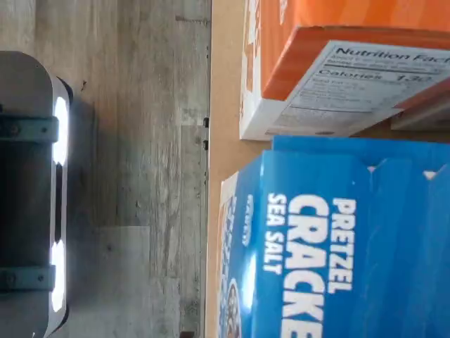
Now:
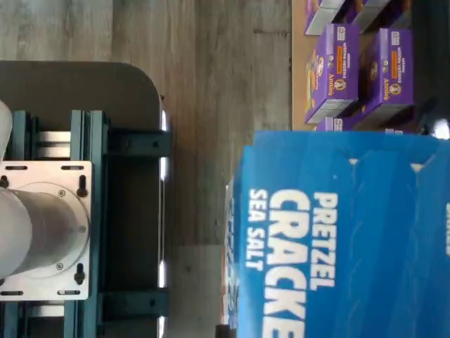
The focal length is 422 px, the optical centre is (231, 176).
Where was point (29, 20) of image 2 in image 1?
out of view
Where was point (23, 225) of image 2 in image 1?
out of view
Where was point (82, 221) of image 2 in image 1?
out of view
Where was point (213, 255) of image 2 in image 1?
[133, 235]
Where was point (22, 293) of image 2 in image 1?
out of view
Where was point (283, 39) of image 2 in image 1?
[204, 27]
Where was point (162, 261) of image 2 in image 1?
[61, 240]
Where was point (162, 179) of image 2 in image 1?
[58, 162]
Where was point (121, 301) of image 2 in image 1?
[11, 277]
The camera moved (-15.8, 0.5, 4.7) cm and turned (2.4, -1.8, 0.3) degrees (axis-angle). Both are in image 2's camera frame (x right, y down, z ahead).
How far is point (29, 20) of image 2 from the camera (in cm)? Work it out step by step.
Match in image 1: out of view, so can't triangulate
Estimated depth ≈ 100.3 cm
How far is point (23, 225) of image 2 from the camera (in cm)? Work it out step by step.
Match in image 1: out of view, so can't triangulate
Estimated depth ≈ 42.2 cm
